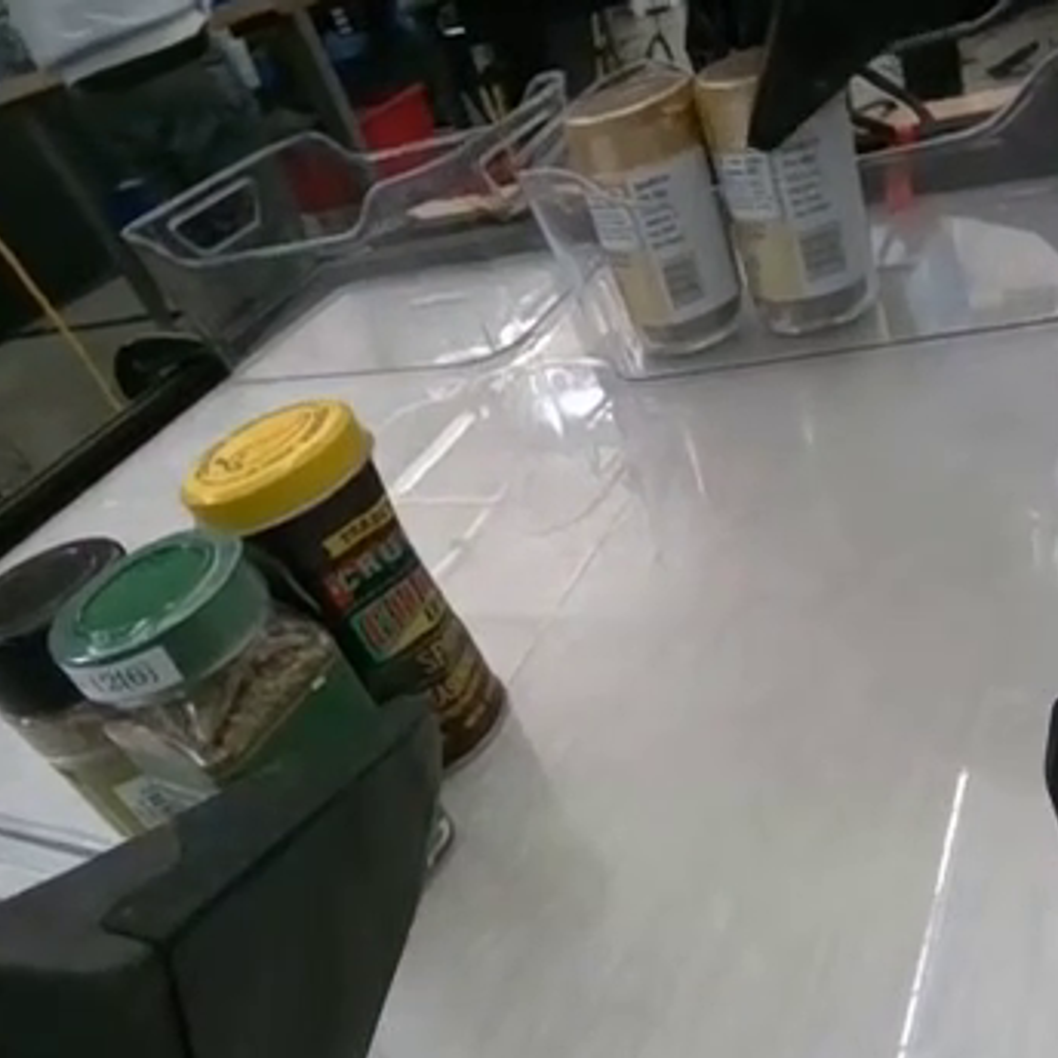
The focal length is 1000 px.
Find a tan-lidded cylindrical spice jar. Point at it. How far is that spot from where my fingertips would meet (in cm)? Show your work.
Where the fingertips would meet: at (750, 739), depth ≈ 11.0 cm
Tan-lidded cylindrical spice jar: at (638, 155), depth ≈ 41.9 cm
Forward = object depth - fingertip depth = 41.9 - 11.0 = 30.9 cm
Right of the fingertips ≈ -1.8 cm
Down from the fingertips ≈ -19.2 cm
Distance = √(forward² + right² + down²) = √(30.9² + (-1.8)² + (-19.2)²) = 36.4 cm
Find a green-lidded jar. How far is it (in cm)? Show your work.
Location: (222, 675)
Opposite edges: (112, 740), (289, 612)
Span in pixels = √((289 - 112)² + (740 - 612)²) = 218 px
True span ≈ 4.6 cm
Depth = focal length · true span / span in pixels = 1000 · 4.6 / 218 = 21.1 cm
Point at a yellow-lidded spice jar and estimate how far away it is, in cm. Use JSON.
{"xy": [284, 487], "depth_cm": 24.5}
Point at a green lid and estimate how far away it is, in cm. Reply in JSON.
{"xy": [161, 619], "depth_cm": 20.3}
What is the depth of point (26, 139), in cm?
342.5
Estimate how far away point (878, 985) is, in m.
0.212
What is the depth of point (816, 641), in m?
0.303
